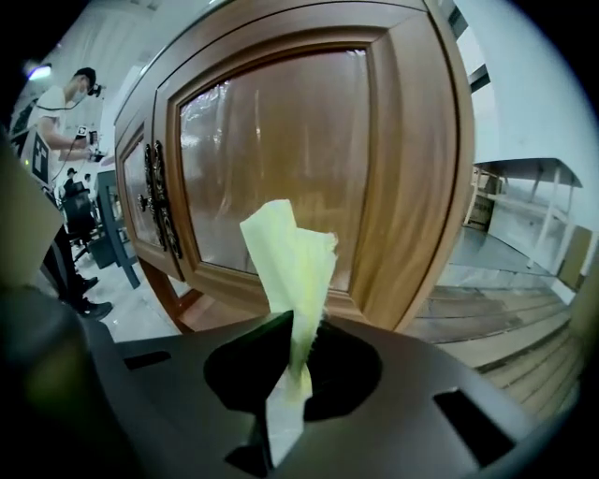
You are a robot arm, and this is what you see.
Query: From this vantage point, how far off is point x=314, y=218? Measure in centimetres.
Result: 9.2cm.
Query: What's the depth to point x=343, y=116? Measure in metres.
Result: 0.063m.
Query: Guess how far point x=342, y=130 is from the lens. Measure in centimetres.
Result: 6.7cm.
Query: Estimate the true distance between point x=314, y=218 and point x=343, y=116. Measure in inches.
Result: 2.6in.
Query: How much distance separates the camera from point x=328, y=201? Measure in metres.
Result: 0.086m.
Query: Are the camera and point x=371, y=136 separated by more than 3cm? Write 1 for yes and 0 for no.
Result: 1
